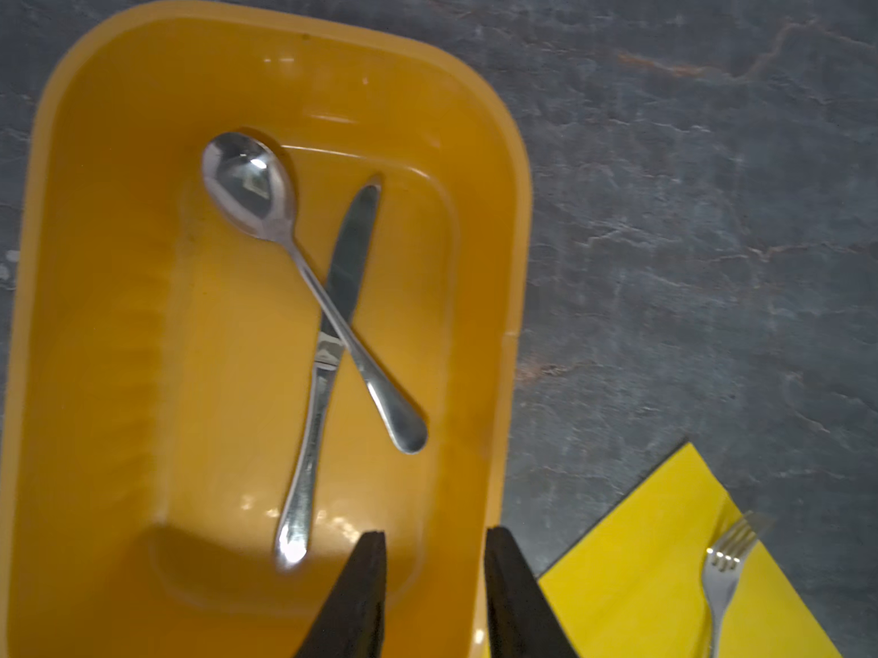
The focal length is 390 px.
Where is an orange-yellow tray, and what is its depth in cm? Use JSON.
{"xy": [165, 328], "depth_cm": 18.4}
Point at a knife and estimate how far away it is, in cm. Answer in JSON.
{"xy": [350, 249], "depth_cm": 19.1}
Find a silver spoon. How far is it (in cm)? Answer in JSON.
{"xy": [244, 174], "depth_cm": 17.0}
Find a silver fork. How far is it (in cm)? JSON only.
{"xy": [726, 558], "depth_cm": 21.8}
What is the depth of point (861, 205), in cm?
22.5
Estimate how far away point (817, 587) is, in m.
0.227
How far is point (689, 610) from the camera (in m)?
0.218
